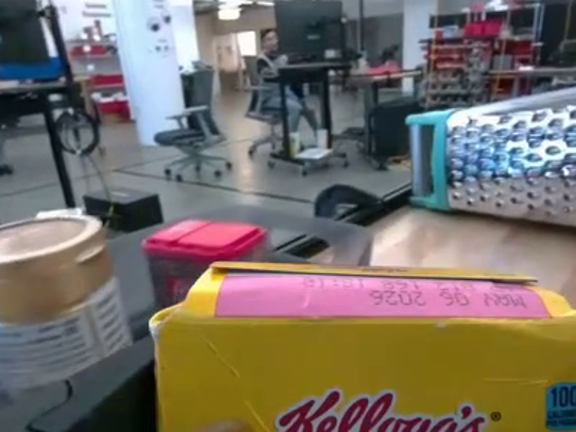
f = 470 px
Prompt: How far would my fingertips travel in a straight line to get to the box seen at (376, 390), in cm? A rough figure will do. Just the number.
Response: 4

